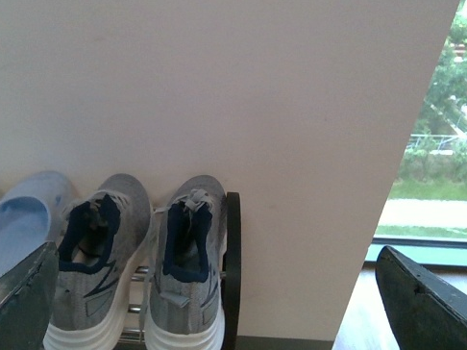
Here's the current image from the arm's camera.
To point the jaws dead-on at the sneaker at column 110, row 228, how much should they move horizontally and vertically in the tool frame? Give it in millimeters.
94mm to the left; 202mm down
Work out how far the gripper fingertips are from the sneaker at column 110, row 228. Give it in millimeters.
roughly 345mm
